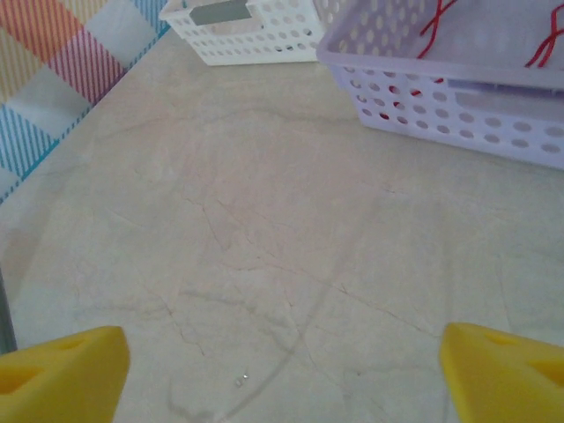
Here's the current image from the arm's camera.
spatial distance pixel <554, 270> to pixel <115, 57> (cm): 67.5
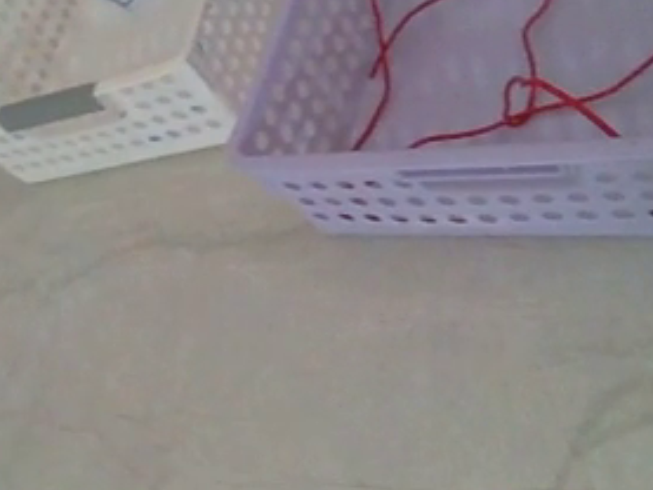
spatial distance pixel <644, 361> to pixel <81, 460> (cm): 28.9
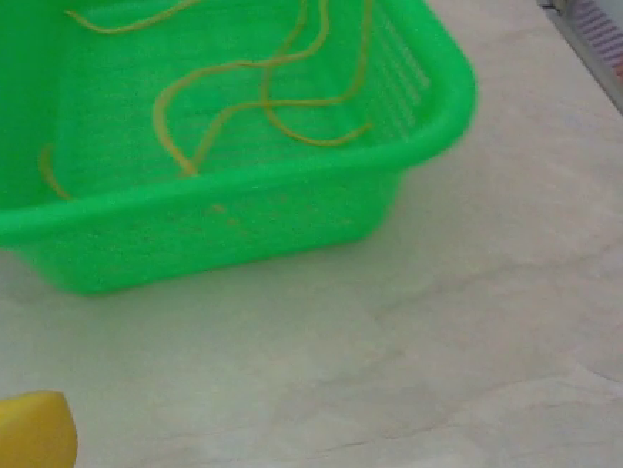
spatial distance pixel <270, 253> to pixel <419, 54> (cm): 13.2
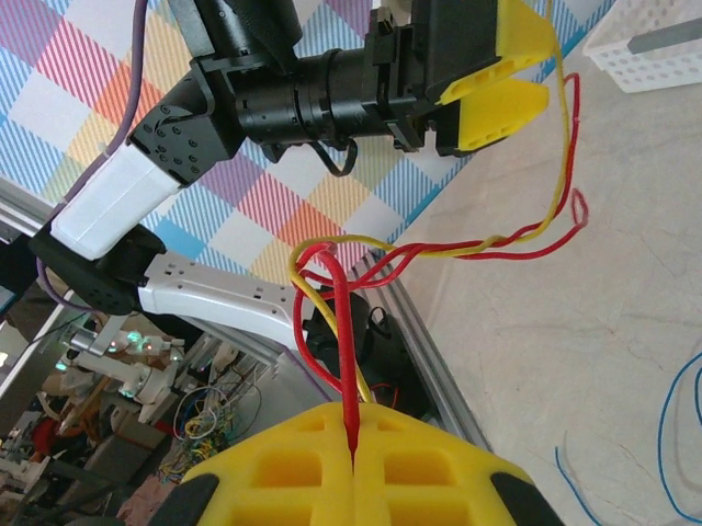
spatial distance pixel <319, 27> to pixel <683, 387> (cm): 63.7
